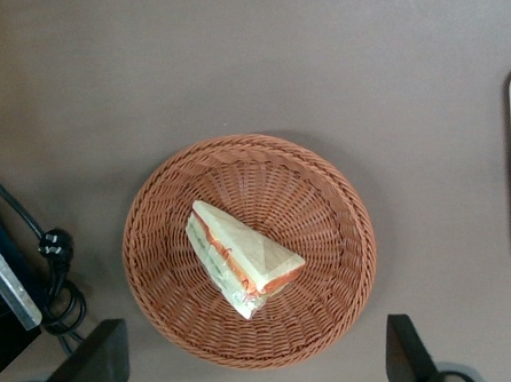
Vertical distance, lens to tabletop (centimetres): 52.9
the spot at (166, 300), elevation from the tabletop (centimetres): 3.4
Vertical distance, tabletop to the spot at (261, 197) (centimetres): 1.9
